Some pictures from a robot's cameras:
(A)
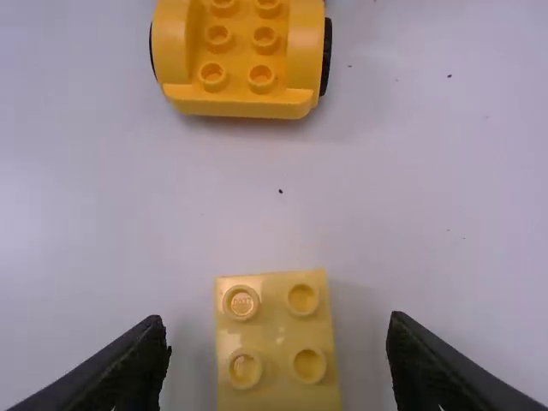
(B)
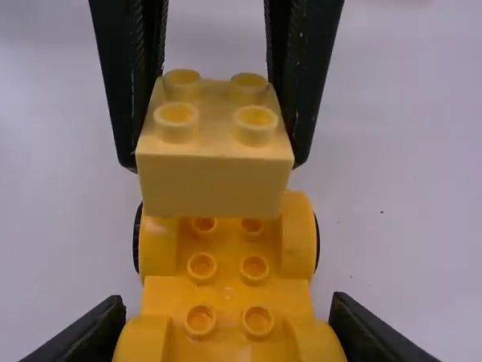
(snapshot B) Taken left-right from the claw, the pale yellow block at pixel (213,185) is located 0.004 m to the left.
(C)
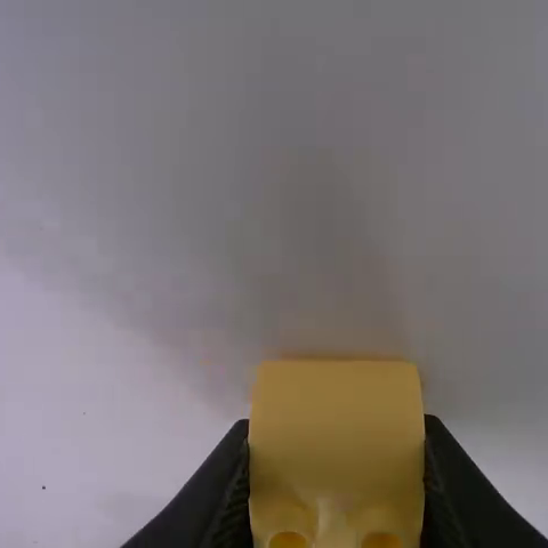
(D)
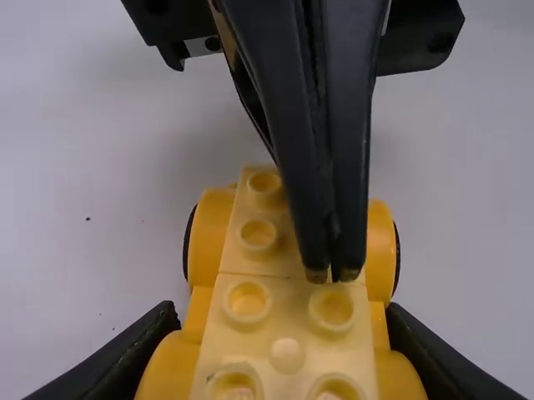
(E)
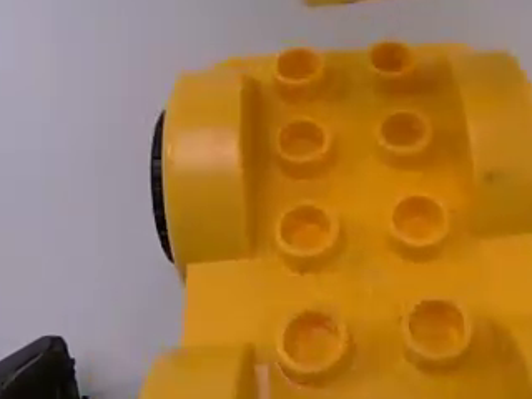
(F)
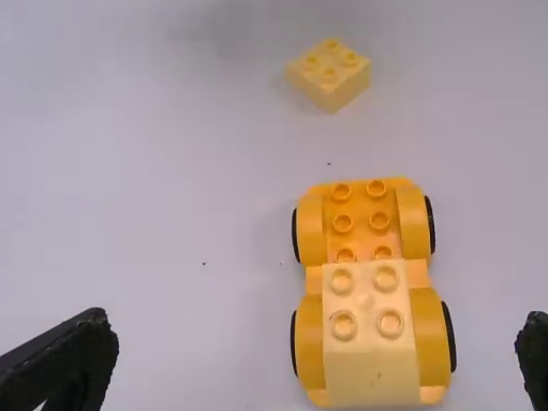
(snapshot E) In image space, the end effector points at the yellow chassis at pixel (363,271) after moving up.
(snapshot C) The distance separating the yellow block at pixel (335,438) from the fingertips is 0.014 m.
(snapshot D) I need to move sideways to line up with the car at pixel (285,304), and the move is 0.002 m to the right.
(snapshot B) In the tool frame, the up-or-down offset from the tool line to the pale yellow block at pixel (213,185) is 0.042 m up.
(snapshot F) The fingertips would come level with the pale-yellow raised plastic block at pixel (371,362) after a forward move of 0.031 m.
